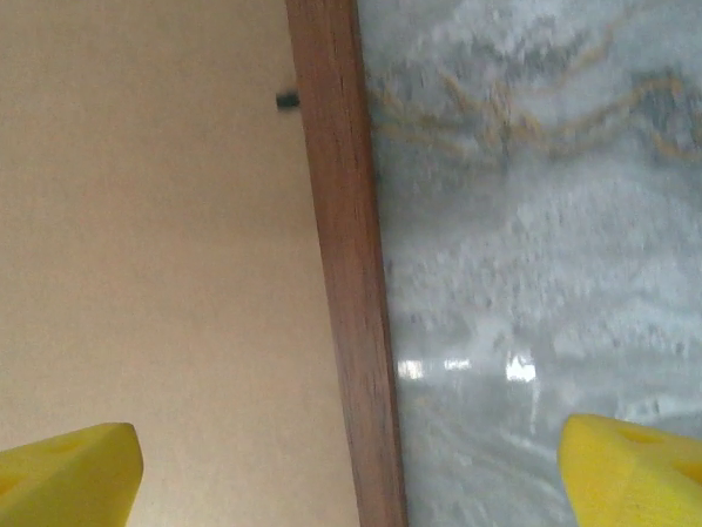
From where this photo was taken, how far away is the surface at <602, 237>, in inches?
around 5.0 in
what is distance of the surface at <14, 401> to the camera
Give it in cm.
around 17.3 cm
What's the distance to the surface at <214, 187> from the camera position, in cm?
around 13.6 cm
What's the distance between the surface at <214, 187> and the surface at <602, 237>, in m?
around 0.112 m
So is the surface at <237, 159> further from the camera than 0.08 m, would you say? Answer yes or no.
yes
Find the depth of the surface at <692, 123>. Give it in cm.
around 11.5 cm
